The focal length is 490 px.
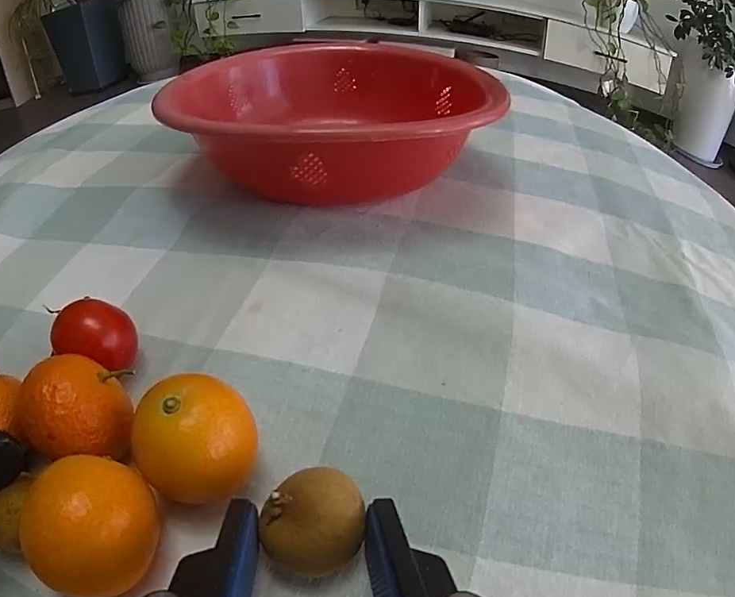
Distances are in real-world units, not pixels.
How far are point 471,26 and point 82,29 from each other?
5.973 feet

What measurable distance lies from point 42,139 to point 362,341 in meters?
0.381

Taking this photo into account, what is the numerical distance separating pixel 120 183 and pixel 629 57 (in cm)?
194.1

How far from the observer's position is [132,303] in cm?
19.3

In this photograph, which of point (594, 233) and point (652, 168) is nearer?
point (594, 233)

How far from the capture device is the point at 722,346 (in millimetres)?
187

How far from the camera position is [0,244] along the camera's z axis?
0.763ft

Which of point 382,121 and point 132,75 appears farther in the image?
point 132,75

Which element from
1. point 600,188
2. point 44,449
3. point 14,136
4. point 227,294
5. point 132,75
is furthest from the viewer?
point 132,75

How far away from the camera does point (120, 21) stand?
6.237 ft

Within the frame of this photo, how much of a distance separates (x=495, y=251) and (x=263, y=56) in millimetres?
213

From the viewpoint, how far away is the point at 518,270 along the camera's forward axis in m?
0.214

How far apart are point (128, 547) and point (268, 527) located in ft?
0.115

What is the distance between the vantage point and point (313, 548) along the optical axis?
10.1cm

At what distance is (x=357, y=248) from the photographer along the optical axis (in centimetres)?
21.8

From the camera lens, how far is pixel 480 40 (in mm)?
1784

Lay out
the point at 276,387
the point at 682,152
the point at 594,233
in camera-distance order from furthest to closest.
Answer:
the point at 682,152 > the point at 594,233 > the point at 276,387

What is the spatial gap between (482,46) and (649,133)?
2.401 ft

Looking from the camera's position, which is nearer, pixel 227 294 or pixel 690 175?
pixel 227 294

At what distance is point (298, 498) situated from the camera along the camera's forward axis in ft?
0.346

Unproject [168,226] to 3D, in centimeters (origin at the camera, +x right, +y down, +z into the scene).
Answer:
(-10.1, -4.0, 23.7)

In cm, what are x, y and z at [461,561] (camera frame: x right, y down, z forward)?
(2.8, 7.1, 11.8)

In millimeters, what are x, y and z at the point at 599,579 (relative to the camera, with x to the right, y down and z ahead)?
(71, 77, 112)
